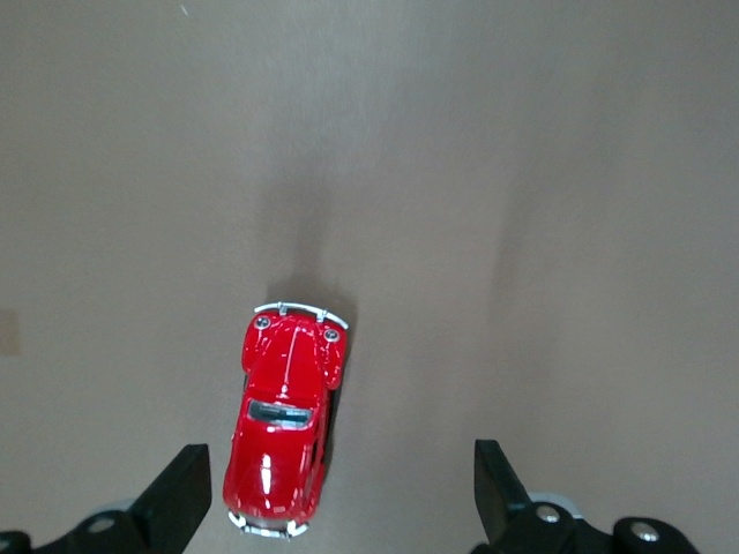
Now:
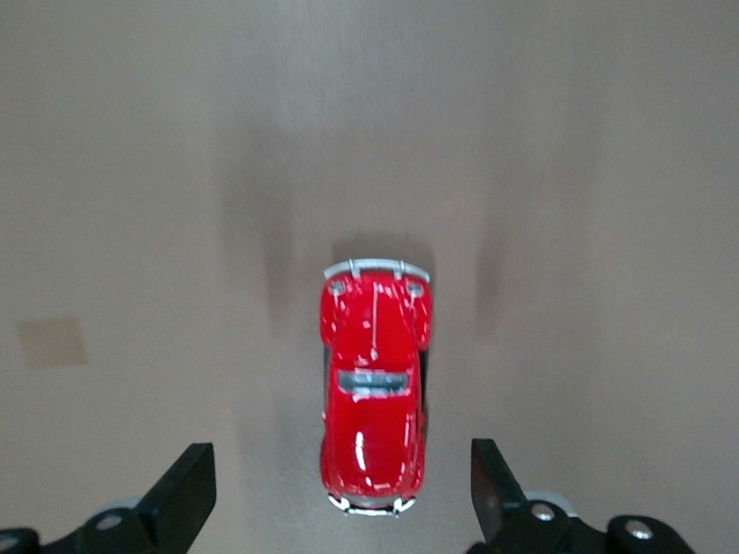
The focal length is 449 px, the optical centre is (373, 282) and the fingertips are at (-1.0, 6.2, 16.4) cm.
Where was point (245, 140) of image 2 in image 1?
[203, 178]
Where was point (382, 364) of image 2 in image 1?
[290, 397]
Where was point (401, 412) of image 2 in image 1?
[300, 443]
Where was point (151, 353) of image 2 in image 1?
[84, 354]
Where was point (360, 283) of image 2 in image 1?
[285, 321]
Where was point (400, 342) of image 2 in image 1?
[309, 379]
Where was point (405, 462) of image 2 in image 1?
[298, 488]
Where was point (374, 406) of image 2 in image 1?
[277, 434]
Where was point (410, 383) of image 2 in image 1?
[313, 418]
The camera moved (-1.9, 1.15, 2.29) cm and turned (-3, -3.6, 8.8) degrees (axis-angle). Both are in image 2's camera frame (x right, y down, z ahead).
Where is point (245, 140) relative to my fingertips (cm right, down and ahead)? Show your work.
In image 1: (203, 178)
Lens distortion: small
Without the rotation = (203, 178) rotated by (3, 3.6, -8.8) degrees = (217, 181)
Shift in y = 181 - 140 = 41 px
Pixels from centre = 181 - 282 = -101 px
Depth = (focal length * move down - pixels from centre * move ahead) / shift = (449 * 1.15 - (-101) * 2.29) / 41 = (516.35 - (-231.29)) / 41 = 747.64 / 41 = 18.2 cm
Right of the camera = (x - centre x) * depth / focal length = (245 - 373) * 18.2 / 449 = -5.2 cm
Down from the camera = (y - centre y) * depth / focal length = (140 - 282) * 18.2 / 449 = -5.8 cm
From the fingertips = (right, down, depth) - fingertips = (-5.2, -5.8, 18.2) - (-1.0, 6.2, 16.4) = (-4.2, -12.0, 1.8) cm
Is that point where the fingertips would close? no
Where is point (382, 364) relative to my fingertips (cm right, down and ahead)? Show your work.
In image 1: (290, 397)
Lens distortion: small
Without the rotation = (290, 397) rotated by (3, 3.6, -8.8) degrees = (336, 380)
Shift in x = 336 - 382 = -46 px
Pixels from centre = 336 - 373 = -37 px
Depth = (focal length * move right - pixels from centre * move ahead) / shift = (449 * (-1.9) - (-37) * 2.29) / (-46) = (-853.1 - (-84.73)) / (-46) = -768.37 / (-46) = 16.7 cm
Right of the camera = (x - centre x) * depth / focal length = (382 - 373) * 16.7 / 449 = 0.3 cm
Down from the camera = (y - centre y) * depth / focal length = (364 - 282) * 16.7 / 449 = 3.0 cm
From the fingertips = (right, down, depth) - fingertips = (0.3, 3.0, 16.7) - (-1.0, 6.2, 16.4) = (1.3, -3.2, 0.3) cm
Is that point where the fingertips would close? no
